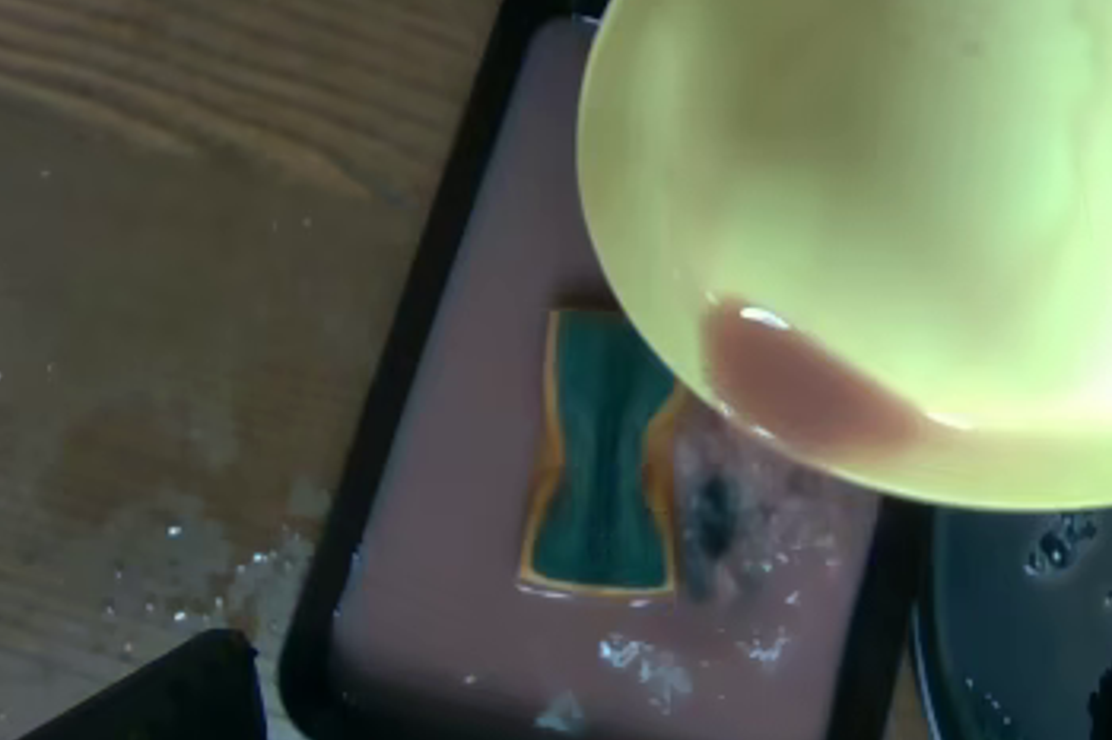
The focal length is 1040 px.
(1) Okay, and how long is the red-brown puddle at <818, 376>, in centimetres?
Solution: 5.1 centimeters.
(2) What width must the gripper clear to close on the red-brown puddle at <818, 376>, in centimetres?
Solution: 2.2 centimeters.
(3) What depth would a depth sensor at the camera report for the red-brown puddle at <818, 376>, in centimetres?
Solution: 23.7 centimeters.
